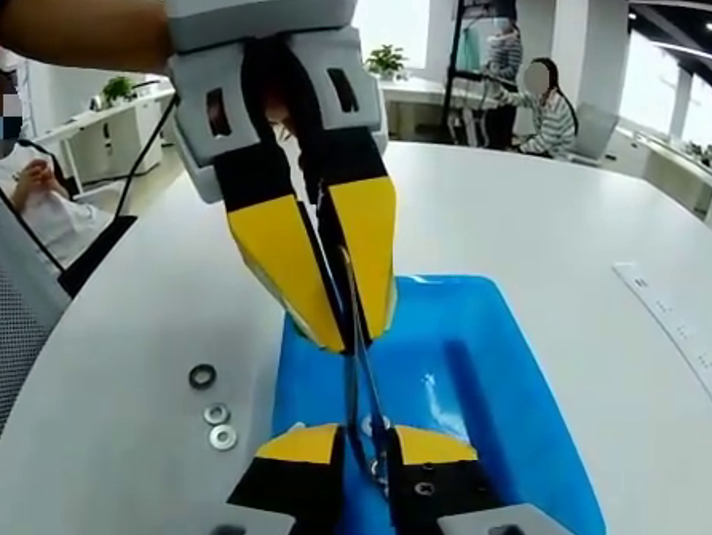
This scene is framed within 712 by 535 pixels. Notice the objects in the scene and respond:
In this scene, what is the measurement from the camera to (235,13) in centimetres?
9.6

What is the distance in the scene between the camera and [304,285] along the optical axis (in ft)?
0.29

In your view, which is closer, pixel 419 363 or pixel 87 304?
pixel 419 363

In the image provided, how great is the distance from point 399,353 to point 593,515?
0.15m

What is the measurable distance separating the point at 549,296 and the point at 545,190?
0.31 metres

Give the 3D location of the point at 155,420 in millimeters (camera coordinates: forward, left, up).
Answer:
(159, 120, -90)

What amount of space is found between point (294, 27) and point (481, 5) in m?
1.90

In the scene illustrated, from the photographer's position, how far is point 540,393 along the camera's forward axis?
0.13 metres

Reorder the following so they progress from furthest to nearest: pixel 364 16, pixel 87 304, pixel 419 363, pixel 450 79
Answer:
pixel 364 16 → pixel 450 79 → pixel 87 304 → pixel 419 363

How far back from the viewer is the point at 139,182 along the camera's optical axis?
2.58 meters

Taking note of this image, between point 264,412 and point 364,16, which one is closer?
point 264,412

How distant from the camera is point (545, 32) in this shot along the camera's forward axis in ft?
10.04

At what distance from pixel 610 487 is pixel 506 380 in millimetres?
102

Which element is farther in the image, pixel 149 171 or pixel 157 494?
pixel 149 171

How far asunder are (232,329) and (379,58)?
3.13 m

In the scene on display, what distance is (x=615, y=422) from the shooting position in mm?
157

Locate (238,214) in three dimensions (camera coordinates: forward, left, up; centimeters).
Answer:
(9.1, 3.3, 1.5)

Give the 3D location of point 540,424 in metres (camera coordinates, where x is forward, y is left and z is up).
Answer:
(0.125, -0.083, -0.071)

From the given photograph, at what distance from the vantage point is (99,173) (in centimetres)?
275.2

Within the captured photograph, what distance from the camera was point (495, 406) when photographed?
16.5 centimetres

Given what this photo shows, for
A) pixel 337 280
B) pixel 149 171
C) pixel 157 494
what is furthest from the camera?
pixel 149 171

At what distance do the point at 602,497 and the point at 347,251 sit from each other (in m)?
0.20

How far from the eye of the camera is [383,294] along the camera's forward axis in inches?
3.74
